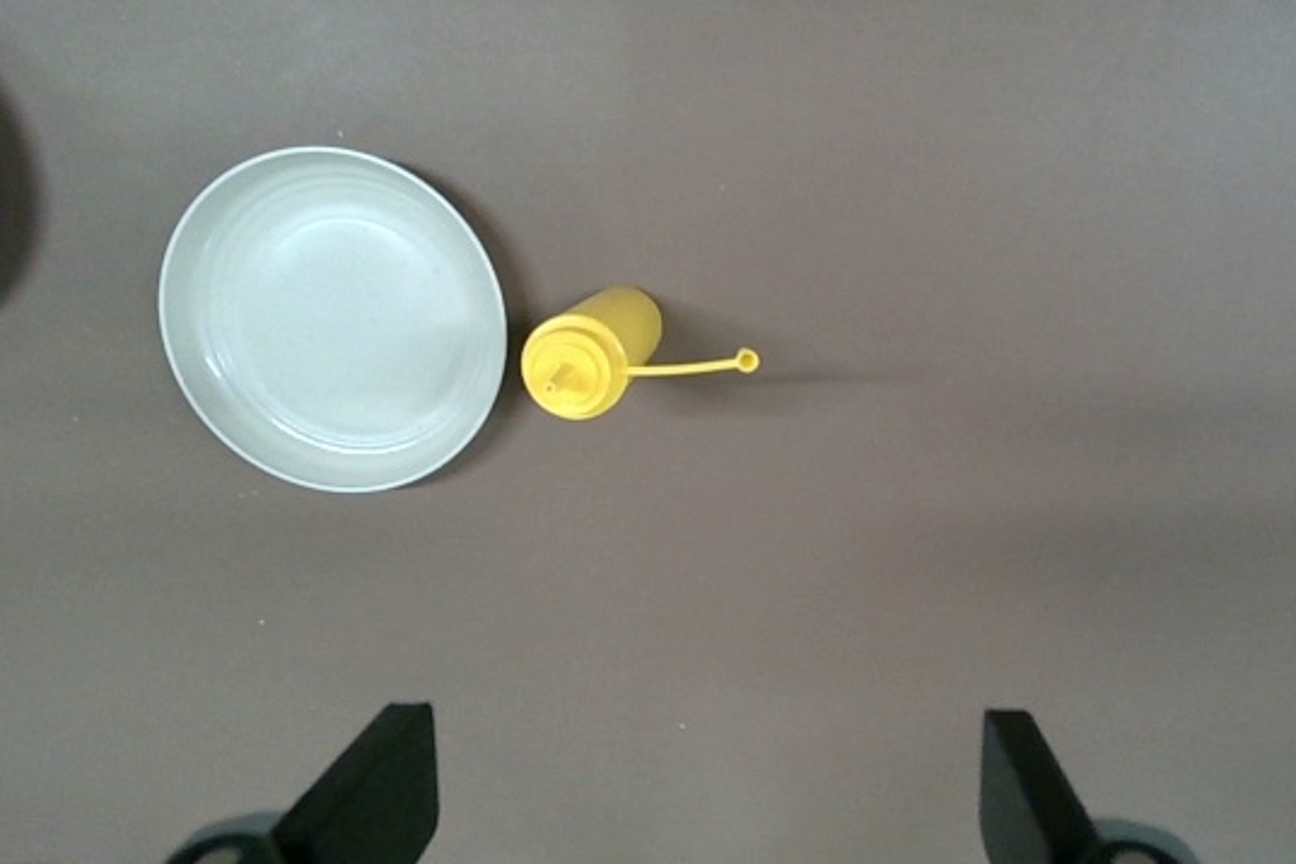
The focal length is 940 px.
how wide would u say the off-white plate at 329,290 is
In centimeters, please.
Around 19.5 centimeters.
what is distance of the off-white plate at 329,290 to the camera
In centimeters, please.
Around 54.1 centimeters.
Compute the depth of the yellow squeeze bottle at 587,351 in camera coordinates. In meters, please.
Around 0.403 meters.
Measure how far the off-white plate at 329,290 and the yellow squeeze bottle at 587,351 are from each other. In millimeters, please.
Around 230 millimeters.
